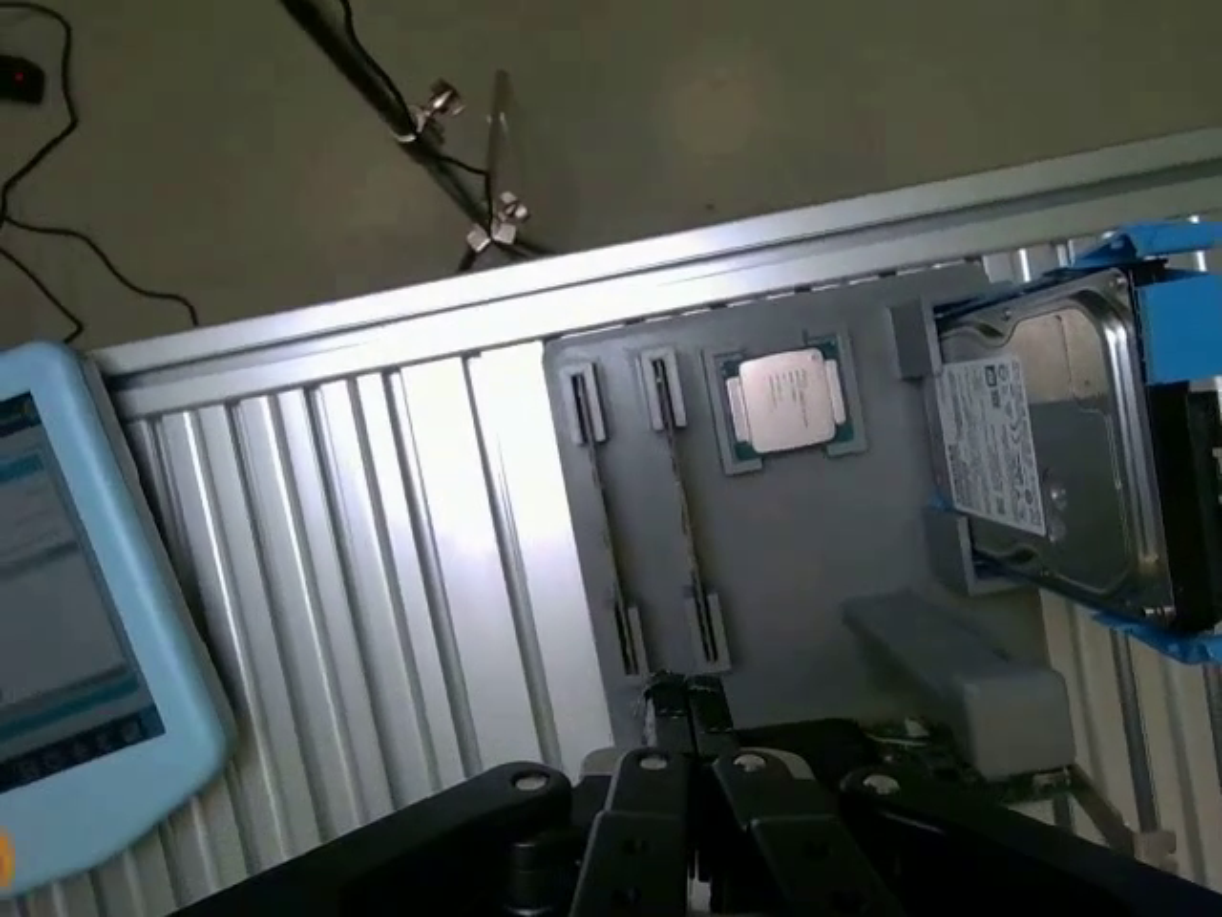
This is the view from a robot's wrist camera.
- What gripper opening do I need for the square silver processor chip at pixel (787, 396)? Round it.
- 5 cm, roughly.
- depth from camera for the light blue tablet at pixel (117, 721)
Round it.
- Roughly 33 cm from the viewpoint.
